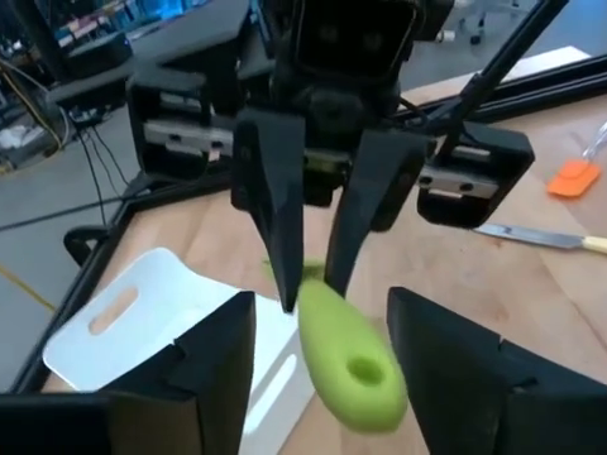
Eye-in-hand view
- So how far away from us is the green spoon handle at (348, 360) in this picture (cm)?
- Looks like 7.6 cm.
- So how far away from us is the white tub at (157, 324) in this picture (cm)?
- Looks like 40.7 cm.
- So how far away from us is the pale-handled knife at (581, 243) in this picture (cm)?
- Looks like 35.6 cm.
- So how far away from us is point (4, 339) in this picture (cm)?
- Looks like 179.8 cm.
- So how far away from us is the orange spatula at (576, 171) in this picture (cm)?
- Looks like 42.9 cm.
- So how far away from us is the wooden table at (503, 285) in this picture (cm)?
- Looks like 34.9 cm.
